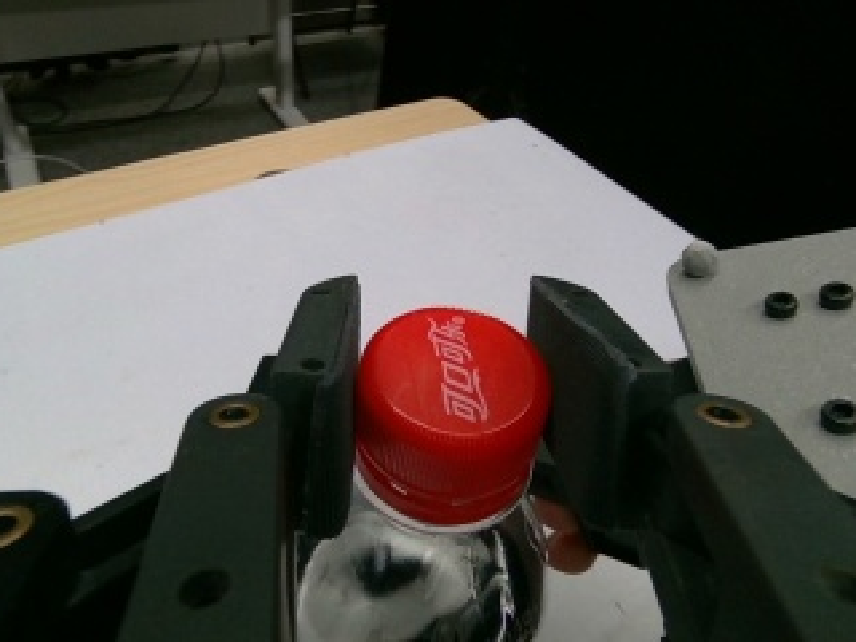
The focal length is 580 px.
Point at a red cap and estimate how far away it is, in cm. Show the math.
Position in the image: (453, 383)
Opposite edges: (453, 308), (453, 525)
Apparent size = 525 - 308 = 217 px
True size ≈ 3.8 cm
Depth = focal length · true size / apparent size = 580 · 3.8 / 217 = 10.2 cm
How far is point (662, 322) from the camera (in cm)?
39.5
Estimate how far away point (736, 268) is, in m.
0.094
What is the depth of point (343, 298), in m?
0.103
